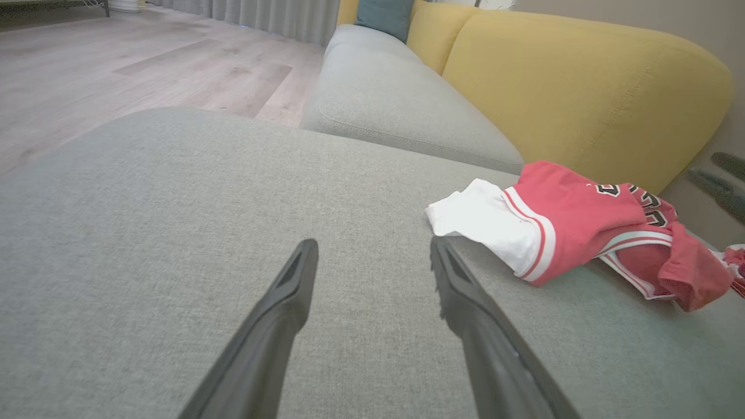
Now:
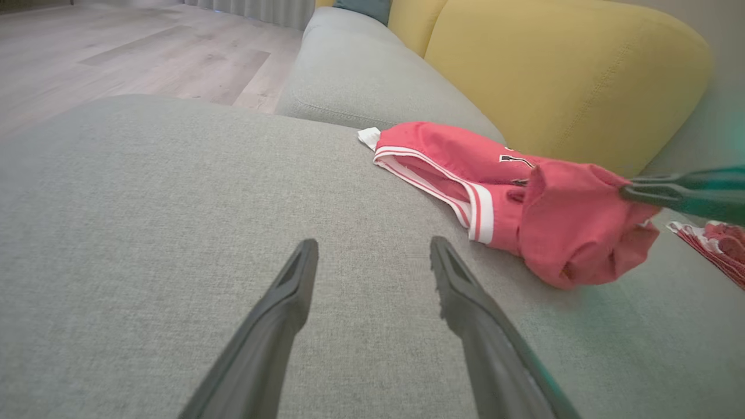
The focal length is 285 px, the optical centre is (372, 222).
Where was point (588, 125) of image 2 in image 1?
[607, 146]
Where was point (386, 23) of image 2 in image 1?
[405, 41]
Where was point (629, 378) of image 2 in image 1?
[647, 397]
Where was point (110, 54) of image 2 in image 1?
[142, 65]
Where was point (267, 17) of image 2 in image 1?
[290, 33]
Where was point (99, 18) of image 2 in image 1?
[133, 31]
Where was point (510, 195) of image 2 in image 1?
moved
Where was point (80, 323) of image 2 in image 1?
[139, 318]
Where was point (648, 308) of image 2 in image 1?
[667, 329]
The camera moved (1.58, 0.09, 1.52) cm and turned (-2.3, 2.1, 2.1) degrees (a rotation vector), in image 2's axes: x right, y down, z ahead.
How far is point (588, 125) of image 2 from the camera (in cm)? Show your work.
In image 1: (607, 146)
Lens distortion: small
Corrected for the turn = (607, 146) rotated by (2.3, -2.1, -2.1) degrees = (590, 128)
Disparity in y = 128 − 125 = 3 px, too small to triangulate
Estimated depth ≈ 60.0 cm
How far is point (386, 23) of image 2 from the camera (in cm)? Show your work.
In image 1: (405, 41)
Lens distortion: small
Corrected for the turn = (405, 41) rotated by (2.3, -2.1, -2.1) degrees = (388, 24)
Disparity in x = 388 − 386 = 2 px, too small to triangulate
Estimated depth ≈ 232.2 cm
